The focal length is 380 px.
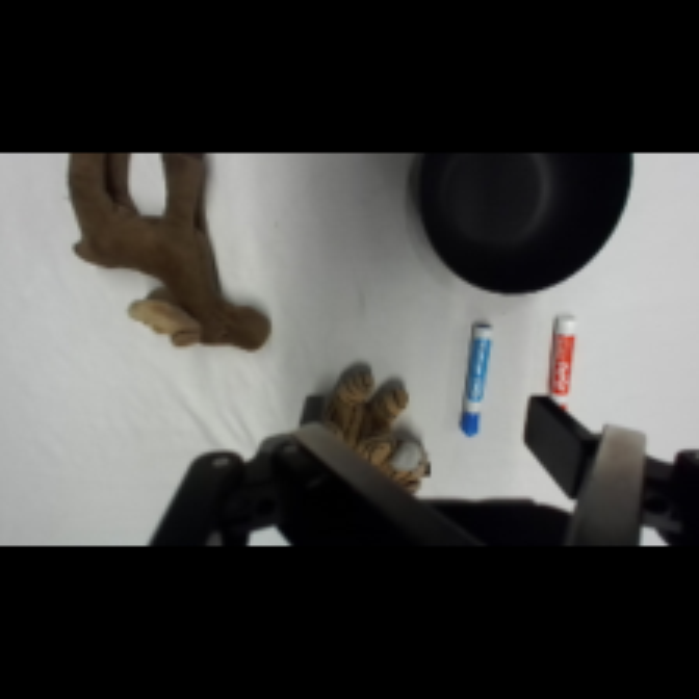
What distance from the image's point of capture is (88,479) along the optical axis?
43.2 cm

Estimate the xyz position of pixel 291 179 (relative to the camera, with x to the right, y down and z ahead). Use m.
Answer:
(-0.056, -0.165, 0.355)

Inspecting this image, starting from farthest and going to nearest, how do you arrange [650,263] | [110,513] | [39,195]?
1. [110,513]
2. [650,263]
3. [39,195]

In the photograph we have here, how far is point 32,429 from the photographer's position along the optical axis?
41.3cm

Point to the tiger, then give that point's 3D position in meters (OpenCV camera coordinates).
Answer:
(376, 422), at (0.027, 0.073, 0.402)

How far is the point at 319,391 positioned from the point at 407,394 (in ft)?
0.312

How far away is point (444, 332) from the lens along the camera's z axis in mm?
403

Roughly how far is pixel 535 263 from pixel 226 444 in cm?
37.4

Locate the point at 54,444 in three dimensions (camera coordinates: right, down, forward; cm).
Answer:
(-32.9, 10.1, 41.9)

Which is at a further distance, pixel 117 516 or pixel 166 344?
pixel 117 516

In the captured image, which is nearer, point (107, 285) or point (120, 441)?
point (107, 285)

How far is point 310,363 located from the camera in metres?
0.406

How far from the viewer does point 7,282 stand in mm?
370

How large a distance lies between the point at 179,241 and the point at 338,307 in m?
0.158

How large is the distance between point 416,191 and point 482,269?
0.322 feet

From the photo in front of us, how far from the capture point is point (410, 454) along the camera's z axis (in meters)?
0.382

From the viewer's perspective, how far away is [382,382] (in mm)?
415

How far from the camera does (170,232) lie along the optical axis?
1.072 ft

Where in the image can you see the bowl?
(519,219)
